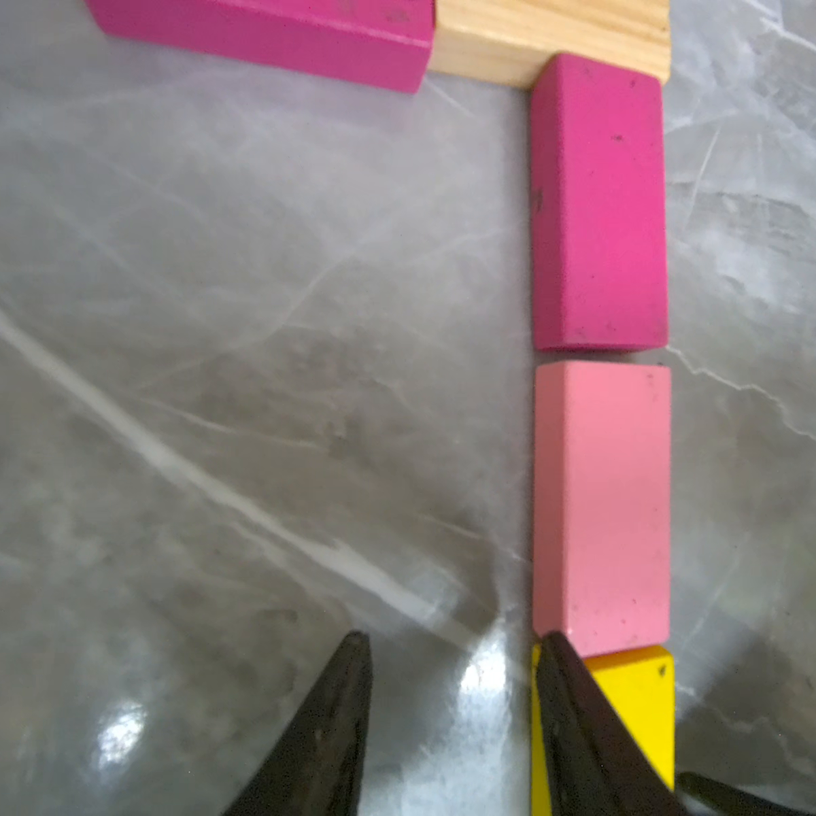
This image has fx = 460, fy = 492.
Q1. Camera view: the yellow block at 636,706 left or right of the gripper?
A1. Right, judging by the image.

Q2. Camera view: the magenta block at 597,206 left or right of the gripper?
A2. Right, judging by the image.

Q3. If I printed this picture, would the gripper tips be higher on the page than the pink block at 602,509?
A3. No.

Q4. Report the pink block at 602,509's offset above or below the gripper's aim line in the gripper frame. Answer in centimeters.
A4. You'd move 2.2 cm up.

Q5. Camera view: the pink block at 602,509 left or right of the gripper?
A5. Right, judging by the image.

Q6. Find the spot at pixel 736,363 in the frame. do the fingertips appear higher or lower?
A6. The fingertips are lower in the frame.

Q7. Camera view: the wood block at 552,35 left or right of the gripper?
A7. Right, judging by the image.

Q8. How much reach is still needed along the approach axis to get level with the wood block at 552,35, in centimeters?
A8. 6.0 cm forward.

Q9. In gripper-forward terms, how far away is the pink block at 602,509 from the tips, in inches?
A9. Approximately 0.7 in.

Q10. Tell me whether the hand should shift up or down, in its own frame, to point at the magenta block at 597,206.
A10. Shift up.

